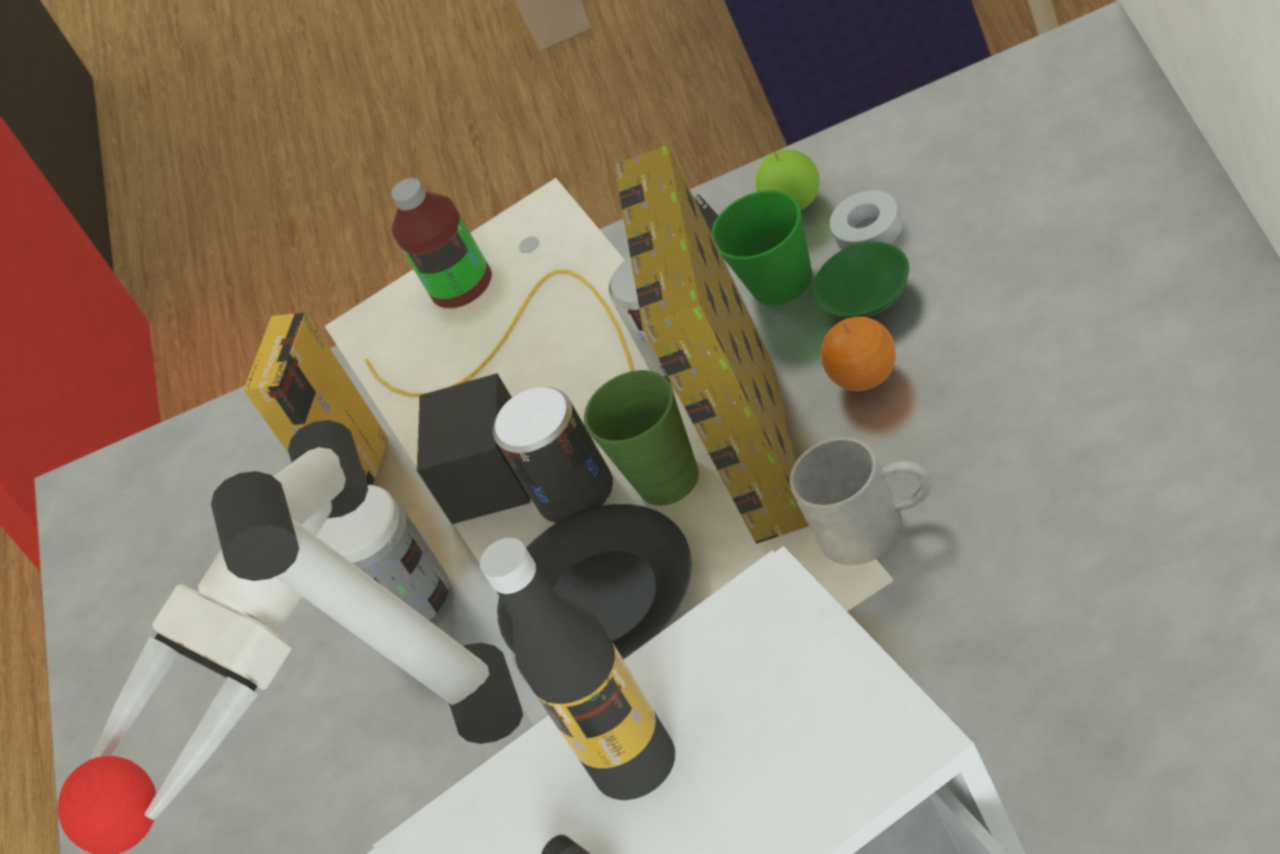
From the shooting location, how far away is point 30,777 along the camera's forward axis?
353.8 centimetres

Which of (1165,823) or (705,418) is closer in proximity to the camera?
(1165,823)

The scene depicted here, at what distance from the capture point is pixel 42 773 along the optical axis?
11.598 ft

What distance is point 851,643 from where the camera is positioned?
175.7 centimetres

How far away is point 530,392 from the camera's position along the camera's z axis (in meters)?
2.283

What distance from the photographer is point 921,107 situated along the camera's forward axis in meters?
2.512

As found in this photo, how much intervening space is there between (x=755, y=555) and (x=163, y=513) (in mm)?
637

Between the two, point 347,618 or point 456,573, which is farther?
point 456,573

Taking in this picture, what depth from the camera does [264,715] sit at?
230.0 cm

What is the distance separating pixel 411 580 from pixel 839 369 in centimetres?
41.4

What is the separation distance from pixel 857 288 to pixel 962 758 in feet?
2.568

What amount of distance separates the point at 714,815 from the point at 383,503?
0.631 m

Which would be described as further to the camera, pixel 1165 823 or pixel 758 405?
pixel 758 405

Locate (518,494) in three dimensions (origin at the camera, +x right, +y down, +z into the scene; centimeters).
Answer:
(-10.9, 6.1, 234.2)

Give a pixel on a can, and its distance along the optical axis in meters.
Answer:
(552, 453), 2.248 meters

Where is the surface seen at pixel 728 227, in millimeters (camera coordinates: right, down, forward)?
(82, -184, 2404)

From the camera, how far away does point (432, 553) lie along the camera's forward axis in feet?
7.533

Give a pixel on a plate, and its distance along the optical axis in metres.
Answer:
(614, 570), 2.258 metres

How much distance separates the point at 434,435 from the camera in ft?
7.663
